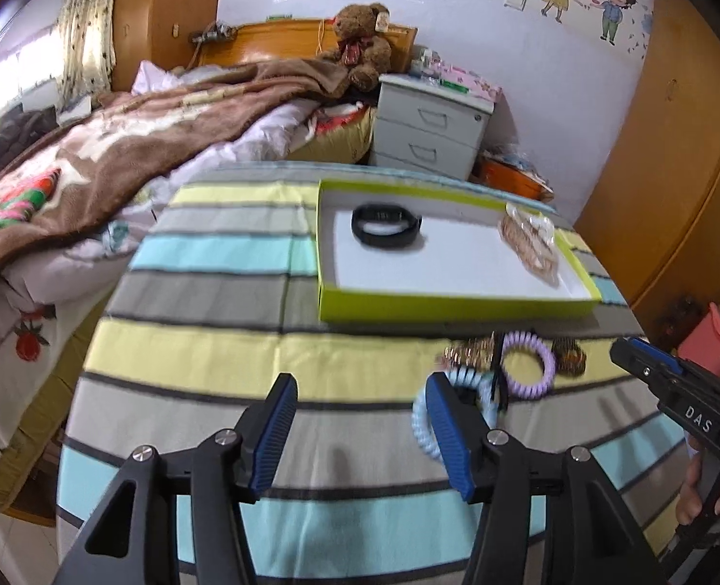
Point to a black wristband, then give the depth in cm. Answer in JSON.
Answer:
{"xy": [386, 223], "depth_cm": 28.4}

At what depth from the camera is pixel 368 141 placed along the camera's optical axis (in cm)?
98.6

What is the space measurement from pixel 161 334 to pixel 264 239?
0.12 m

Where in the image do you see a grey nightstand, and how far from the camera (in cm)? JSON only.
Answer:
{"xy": [430, 125], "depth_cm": 87.6}

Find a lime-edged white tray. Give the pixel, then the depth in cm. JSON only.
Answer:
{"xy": [456, 302], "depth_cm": 19.4}

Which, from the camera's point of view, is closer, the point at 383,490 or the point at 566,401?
the point at 383,490

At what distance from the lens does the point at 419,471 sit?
139 millimetres

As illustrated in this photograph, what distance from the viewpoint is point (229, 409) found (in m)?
0.15

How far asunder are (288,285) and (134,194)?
0.39m

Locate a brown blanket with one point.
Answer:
[123, 130]

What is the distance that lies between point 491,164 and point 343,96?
2.119ft

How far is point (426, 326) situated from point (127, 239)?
1.404ft

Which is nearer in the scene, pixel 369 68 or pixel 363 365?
pixel 363 365

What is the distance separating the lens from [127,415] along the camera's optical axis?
126 millimetres

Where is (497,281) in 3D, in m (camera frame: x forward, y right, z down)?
(0.255, 0.127, -0.011)

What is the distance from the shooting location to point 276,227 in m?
0.26

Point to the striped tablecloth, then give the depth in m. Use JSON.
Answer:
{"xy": [210, 309], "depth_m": 0.190}

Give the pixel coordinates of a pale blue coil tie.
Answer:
(425,429)

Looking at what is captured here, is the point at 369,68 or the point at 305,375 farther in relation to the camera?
the point at 369,68

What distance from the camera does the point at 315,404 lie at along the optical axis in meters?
0.16

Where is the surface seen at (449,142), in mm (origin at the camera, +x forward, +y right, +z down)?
(888, 302, -514)

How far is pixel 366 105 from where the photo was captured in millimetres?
959

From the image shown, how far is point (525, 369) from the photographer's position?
195 mm
